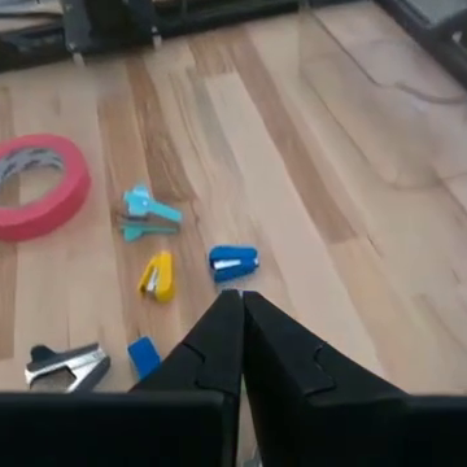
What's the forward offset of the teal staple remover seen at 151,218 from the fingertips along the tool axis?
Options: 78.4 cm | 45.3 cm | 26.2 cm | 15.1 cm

26.2 cm

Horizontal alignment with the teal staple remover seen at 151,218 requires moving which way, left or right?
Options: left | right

left

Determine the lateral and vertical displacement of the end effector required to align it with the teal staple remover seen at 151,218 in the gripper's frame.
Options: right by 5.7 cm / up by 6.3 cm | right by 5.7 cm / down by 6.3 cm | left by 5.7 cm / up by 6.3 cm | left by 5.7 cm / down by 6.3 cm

left by 5.7 cm / down by 6.3 cm

